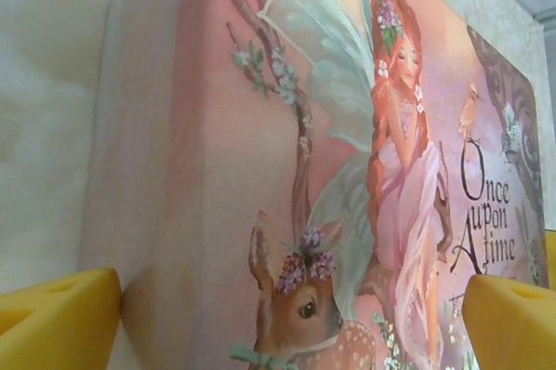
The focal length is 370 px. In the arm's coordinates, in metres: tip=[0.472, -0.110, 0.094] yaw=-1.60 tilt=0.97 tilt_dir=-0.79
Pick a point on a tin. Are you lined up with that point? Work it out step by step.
Tin: at (279, 118)
Going straight down, the gripper lands at: (294, 291)
Offset right in the image ≈ -0.015 m
Offset up in the image ≈ 0.041 m
Image right, in the arm's axes = (cos(yaw), sin(yaw)) = (cos(-1.60), sin(-1.60)) = (-0.029, -1.000)
Image up, in the arm's axes = (-sin(yaw), cos(yaw)) = (1.000, -0.029)
Move = offset right × image right + offset up × image up = -0.015 × (-0.029, -1.000) + 0.041 × (1.000, -0.029) = (0.041, 0.014) m
New position = tip + move = (0.472, -0.110) + (0.041, 0.014) = (0.513, -0.096) m
Distance to move = √(0.041² + 0.014²) = 0.043 m
Lined up (within 0.02 m)? 0.043 ≥ 0.02, so no
